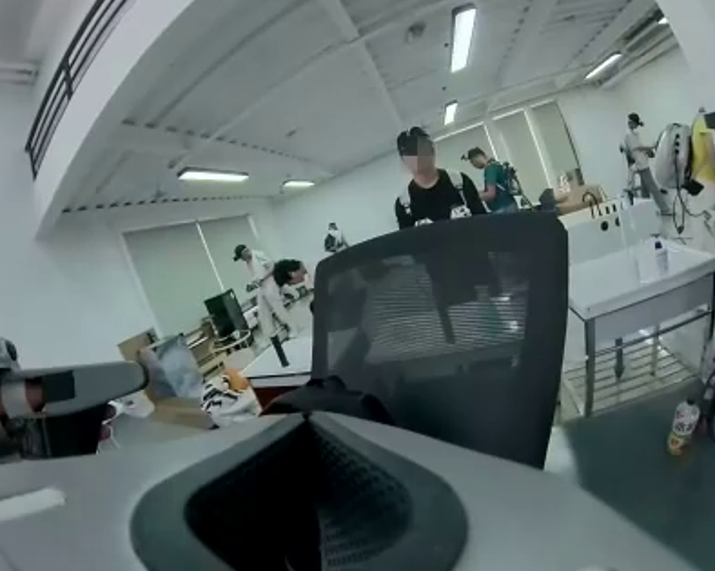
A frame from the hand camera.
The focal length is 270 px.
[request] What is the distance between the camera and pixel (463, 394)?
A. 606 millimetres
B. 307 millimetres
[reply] B. 307 millimetres
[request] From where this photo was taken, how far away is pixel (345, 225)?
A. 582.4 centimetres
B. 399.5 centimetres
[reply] A. 582.4 centimetres
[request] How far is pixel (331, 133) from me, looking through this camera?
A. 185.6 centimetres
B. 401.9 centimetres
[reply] B. 401.9 centimetres
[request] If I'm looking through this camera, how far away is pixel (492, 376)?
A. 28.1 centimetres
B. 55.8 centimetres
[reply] A. 28.1 centimetres
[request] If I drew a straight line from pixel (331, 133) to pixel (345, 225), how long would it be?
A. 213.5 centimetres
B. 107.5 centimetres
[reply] A. 213.5 centimetres
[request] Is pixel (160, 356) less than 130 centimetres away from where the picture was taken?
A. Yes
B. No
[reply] B. No
